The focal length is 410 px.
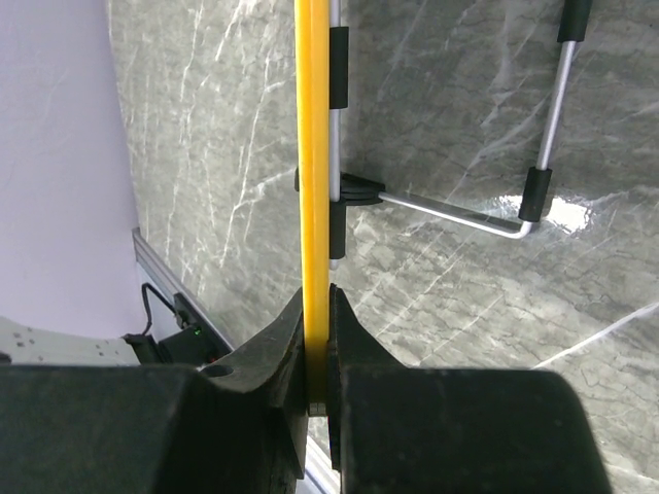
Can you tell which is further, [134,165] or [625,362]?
[134,165]

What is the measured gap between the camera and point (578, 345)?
0.209m

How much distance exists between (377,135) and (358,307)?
141 millimetres

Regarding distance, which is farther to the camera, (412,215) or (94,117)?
(94,117)

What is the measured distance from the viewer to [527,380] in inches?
1.31

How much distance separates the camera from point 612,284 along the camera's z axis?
0.189 meters

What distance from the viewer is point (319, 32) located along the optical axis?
0.266ft

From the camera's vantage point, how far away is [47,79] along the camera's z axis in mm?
577

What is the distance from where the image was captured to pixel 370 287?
31.7 cm

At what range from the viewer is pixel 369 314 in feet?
1.076

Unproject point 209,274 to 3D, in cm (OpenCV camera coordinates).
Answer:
(-17.6, 4.0, 55.6)

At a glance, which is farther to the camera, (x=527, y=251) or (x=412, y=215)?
(x=412, y=215)

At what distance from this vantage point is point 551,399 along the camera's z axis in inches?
1.26

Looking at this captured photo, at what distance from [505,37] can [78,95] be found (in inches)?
25.33

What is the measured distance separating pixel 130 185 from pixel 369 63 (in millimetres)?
620

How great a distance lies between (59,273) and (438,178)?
75.1cm

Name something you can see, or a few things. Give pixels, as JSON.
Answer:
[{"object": "wire stand", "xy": [453, 215]}]

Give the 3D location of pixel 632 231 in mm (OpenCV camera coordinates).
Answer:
(130, -6, 177)
